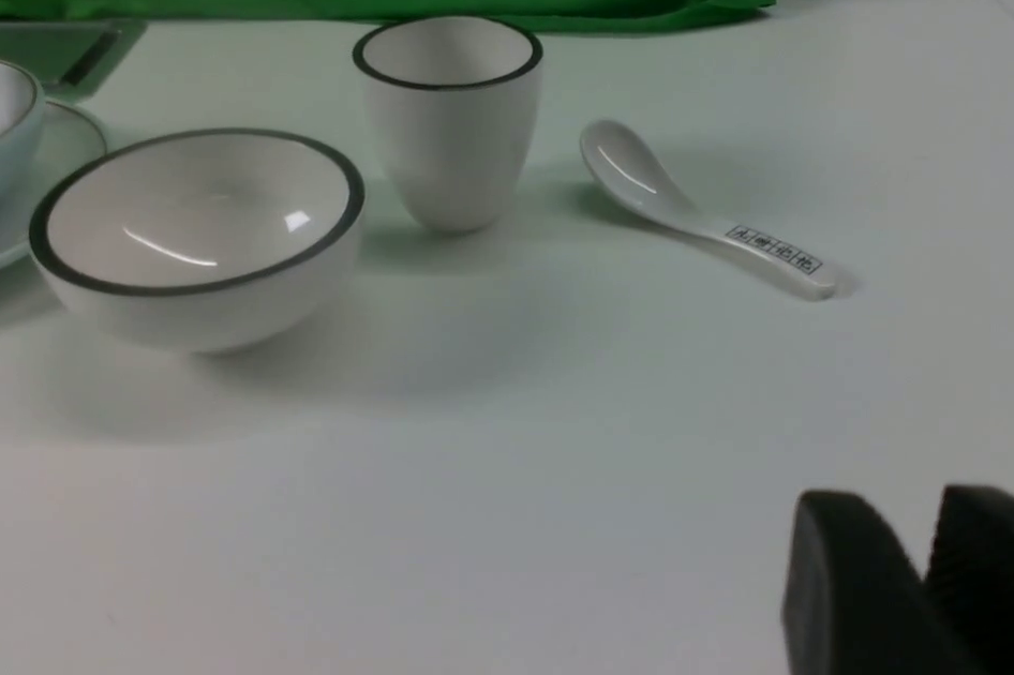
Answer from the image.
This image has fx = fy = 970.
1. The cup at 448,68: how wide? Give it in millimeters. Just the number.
65
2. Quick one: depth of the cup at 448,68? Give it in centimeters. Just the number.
42.7
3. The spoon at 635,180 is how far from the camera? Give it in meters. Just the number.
0.431
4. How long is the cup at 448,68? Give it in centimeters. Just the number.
9.2
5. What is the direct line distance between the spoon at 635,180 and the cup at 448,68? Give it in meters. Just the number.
0.096
